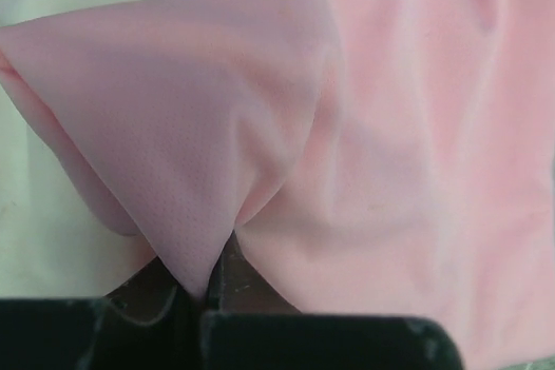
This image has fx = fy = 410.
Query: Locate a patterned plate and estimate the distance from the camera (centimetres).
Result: This photo doesn't show any patterned plate.
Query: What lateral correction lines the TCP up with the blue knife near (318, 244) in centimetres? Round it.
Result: I can't see the blue knife here.
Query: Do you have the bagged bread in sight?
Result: no
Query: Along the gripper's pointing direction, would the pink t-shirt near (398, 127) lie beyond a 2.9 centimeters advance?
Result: yes
